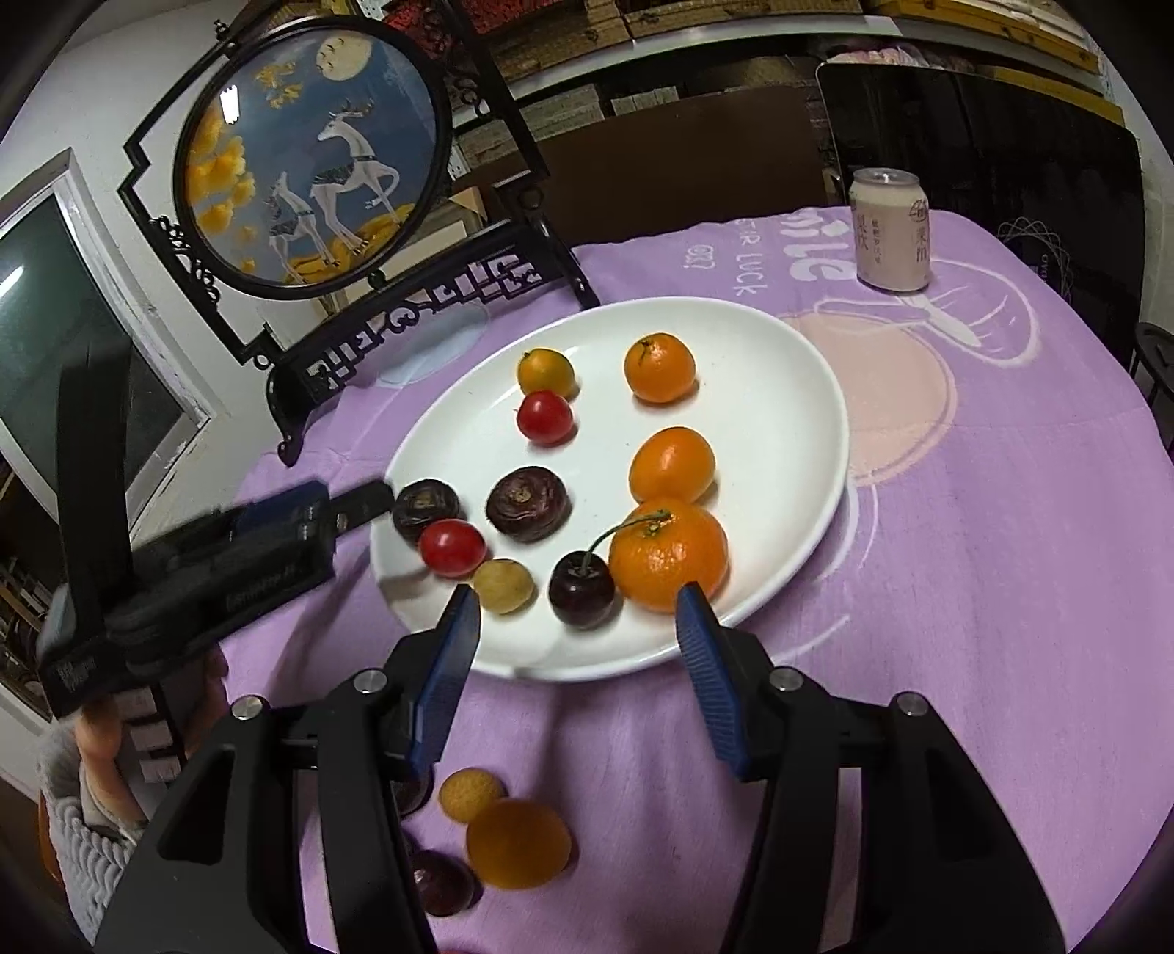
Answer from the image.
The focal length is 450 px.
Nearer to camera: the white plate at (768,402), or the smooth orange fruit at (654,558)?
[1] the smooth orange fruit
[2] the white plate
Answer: [1]
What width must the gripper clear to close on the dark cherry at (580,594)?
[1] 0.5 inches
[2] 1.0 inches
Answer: [2]
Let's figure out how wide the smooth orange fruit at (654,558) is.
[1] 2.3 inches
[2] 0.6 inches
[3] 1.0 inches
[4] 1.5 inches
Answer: [4]
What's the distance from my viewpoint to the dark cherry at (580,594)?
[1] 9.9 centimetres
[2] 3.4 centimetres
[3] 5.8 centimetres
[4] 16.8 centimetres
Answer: [4]
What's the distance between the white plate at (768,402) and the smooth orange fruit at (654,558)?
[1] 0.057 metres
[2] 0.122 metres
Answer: [2]
